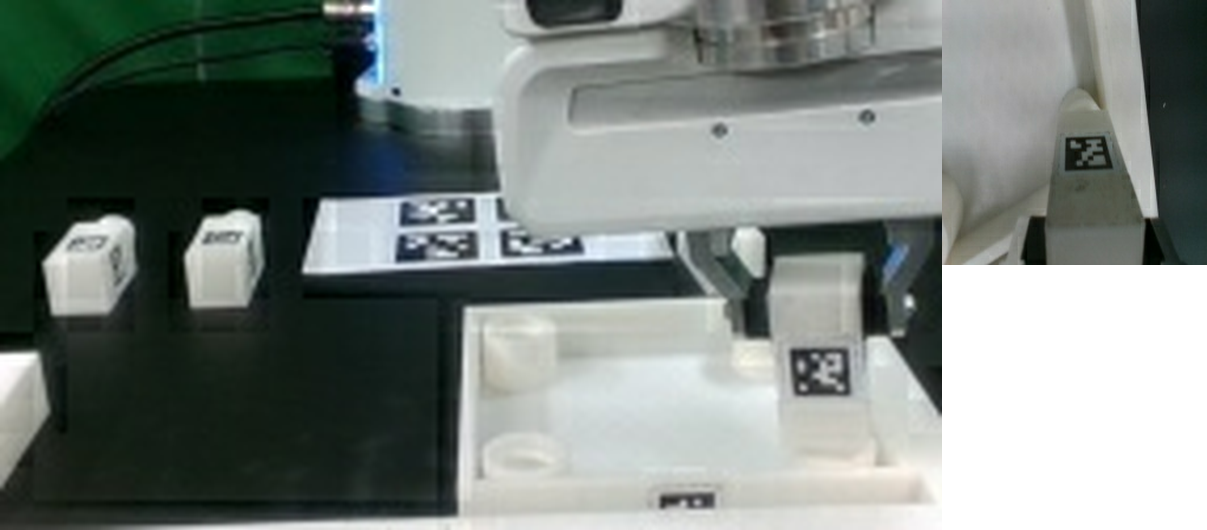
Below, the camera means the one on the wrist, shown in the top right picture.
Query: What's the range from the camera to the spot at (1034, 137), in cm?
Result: The camera is 14.9 centimeters from the spot at (1034, 137).
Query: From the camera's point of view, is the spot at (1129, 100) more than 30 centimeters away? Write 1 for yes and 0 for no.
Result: 0
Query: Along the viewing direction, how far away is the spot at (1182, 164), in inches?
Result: Roughly 6.8 inches.
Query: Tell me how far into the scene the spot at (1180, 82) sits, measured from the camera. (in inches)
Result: Roughly 6.3 inches.
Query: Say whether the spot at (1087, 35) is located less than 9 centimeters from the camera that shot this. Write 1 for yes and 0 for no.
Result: 0
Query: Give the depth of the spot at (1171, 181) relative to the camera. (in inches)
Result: 6.8 inches from the camera.
